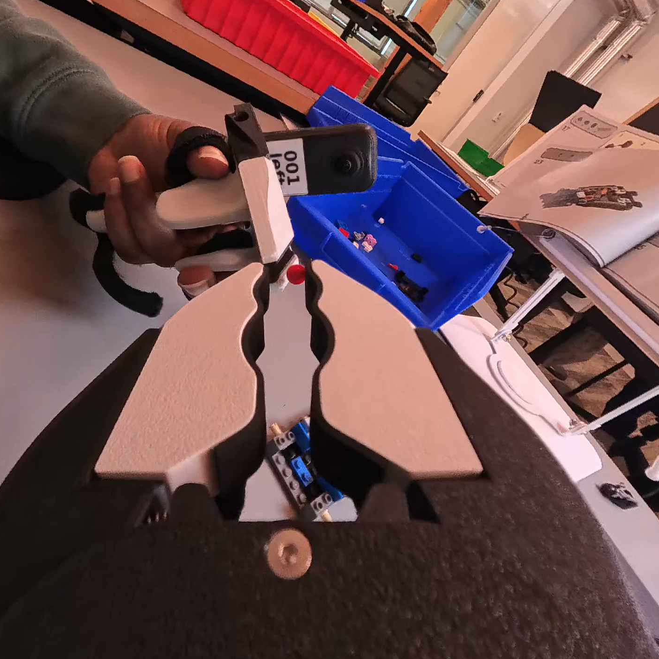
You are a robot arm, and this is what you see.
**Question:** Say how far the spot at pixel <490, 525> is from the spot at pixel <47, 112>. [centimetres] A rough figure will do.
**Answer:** Approximately 31 cm.

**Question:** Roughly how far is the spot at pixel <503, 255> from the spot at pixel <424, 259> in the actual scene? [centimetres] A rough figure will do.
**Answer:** Close to 11 cm.

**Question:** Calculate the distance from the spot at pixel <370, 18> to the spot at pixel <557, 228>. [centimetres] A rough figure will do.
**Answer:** Close to 338 cm.

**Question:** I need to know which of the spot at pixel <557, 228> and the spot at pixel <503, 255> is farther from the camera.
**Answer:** The spot at pixel <503, 255>, by depth.

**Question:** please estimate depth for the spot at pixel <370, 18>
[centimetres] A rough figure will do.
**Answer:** Roughly 278 cm from the viewpoint.

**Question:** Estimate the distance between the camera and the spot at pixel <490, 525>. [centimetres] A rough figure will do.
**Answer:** About 6 cm from the camera.

